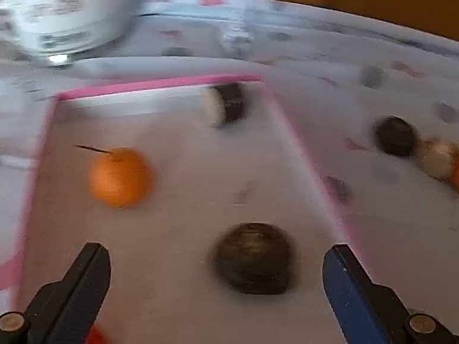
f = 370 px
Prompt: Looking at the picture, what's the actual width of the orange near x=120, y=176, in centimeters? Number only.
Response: 4.1

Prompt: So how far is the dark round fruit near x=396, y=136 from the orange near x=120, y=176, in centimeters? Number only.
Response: 23.0

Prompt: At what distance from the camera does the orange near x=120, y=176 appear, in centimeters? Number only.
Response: 22.3

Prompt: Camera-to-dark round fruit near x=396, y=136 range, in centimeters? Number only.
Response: 29.4

